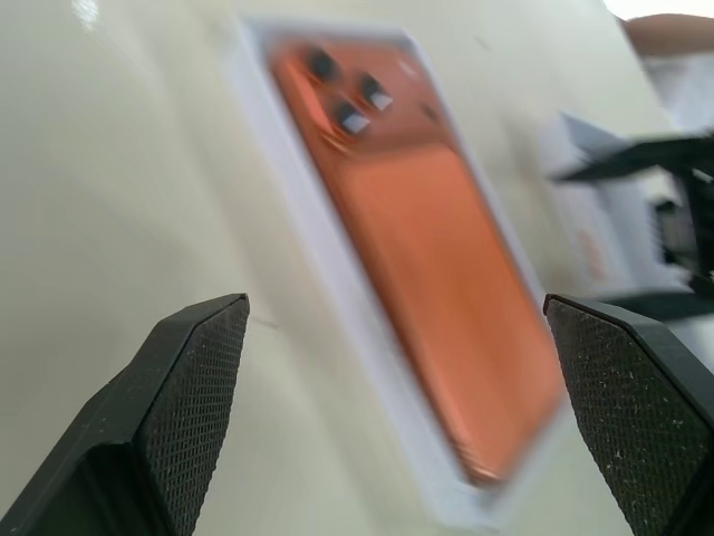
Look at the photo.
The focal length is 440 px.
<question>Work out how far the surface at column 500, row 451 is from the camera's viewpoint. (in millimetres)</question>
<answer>about 148 millimetres</answer>
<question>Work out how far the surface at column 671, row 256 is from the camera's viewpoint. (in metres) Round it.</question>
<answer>about 0.23 metres</answer>
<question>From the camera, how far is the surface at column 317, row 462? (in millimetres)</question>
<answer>about 129 millimetres</answer>
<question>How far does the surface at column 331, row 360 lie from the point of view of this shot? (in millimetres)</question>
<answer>about 145 millimetres</answer>
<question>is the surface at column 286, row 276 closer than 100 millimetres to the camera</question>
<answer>nope</answer>
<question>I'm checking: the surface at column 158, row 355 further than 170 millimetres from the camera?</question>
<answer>nope</answer>
